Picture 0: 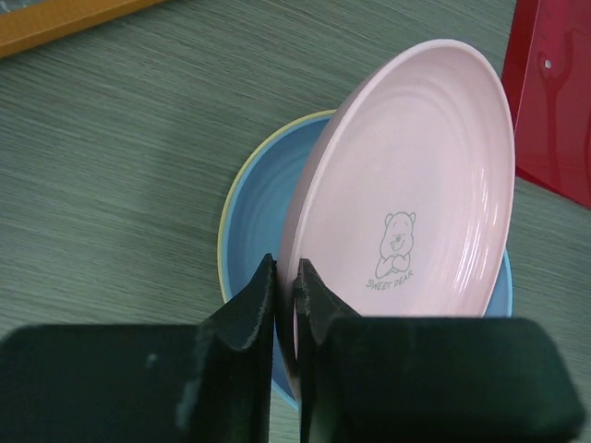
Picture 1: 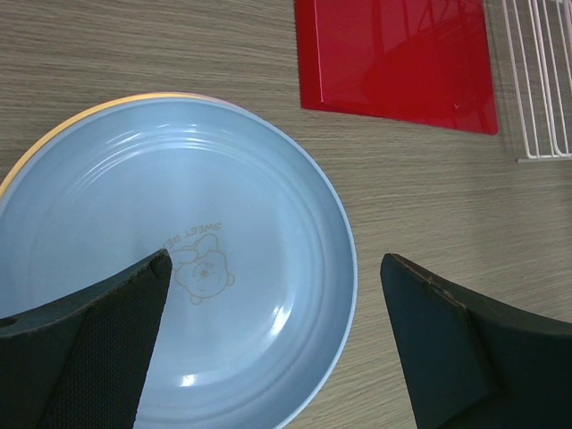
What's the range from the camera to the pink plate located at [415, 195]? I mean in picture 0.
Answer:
19.7 cm
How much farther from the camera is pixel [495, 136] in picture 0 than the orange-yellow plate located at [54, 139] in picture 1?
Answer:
3.6 cm
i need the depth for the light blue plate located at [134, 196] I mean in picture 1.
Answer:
21.1 cm
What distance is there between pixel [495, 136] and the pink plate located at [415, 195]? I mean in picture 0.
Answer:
6.4 cm
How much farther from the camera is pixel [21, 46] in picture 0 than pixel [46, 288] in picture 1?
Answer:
3.7 cm
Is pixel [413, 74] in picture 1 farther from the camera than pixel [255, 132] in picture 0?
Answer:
Yes
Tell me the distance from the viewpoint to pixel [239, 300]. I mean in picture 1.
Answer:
22.8 cm
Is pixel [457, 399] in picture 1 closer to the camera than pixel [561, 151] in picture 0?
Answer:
Yes
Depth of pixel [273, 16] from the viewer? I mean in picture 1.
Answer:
28.1 cm
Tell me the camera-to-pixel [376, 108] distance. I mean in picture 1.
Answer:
30.7 cm
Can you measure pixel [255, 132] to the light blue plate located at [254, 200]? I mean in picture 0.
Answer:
6.6 cm
